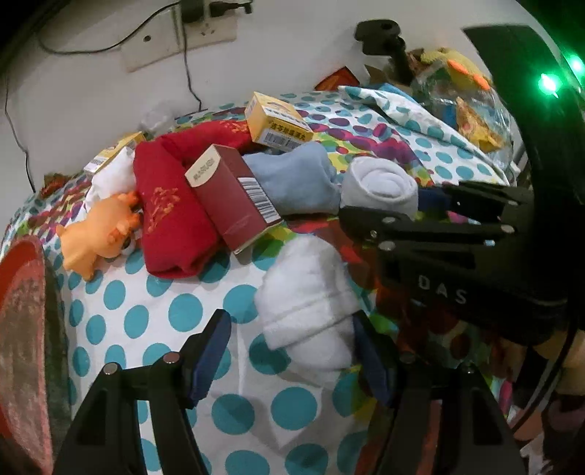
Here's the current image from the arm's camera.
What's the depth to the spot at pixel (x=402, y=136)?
Somewhere near 23.8 cm.
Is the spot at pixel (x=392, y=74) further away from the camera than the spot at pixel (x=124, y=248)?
yes
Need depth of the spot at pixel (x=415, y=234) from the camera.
The spot at pixel (x=415, y=234) sits about 8.7 cm away.
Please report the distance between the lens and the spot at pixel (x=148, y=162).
12.3 cm or so.
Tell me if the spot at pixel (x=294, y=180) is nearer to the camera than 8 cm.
no
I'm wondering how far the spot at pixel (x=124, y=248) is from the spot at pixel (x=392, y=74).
Close to 51.8 cm.
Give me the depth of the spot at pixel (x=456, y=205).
Around 12.2 cm.
